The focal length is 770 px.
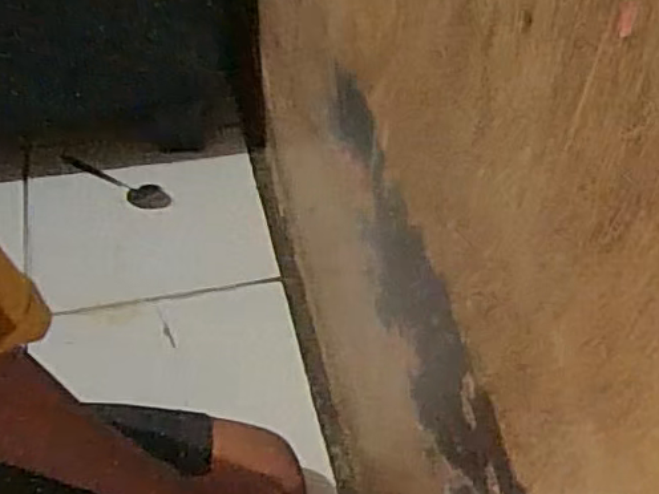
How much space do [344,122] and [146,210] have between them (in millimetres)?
511

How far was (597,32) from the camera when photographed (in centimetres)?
23.7

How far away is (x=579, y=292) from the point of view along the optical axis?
0.275 metres

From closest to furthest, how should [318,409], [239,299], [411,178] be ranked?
[411,178]
[318,409]
[239,299]

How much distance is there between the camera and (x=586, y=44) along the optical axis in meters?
0.244

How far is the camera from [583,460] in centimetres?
28.9

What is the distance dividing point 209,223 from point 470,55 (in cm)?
74.2

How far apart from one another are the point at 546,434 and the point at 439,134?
16.0 cm

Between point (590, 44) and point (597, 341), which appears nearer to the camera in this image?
point (590, 44)

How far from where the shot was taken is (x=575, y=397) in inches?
11.37

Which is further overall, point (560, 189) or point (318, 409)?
point (318, 409)

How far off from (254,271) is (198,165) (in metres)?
0.201

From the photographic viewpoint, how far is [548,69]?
270 millimetres

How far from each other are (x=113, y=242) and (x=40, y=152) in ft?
0.588

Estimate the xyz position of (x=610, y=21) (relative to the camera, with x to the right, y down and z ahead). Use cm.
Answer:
(8.4, -6.8, 22.9)

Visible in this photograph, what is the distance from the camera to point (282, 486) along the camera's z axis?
0.645 m

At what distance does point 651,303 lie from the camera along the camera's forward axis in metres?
0.231

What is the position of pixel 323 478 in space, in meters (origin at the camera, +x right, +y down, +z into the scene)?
(-0.006, 0.240, 0.800)

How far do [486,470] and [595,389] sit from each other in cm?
13.5

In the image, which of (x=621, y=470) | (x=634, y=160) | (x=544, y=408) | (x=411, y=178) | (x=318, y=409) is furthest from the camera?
(x=318, y=409)

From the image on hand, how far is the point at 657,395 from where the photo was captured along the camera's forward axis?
23.5 centimetres

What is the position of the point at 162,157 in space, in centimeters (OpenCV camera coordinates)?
(-23.5, -12.6, 110.0)

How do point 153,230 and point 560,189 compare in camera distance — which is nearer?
point 560,189
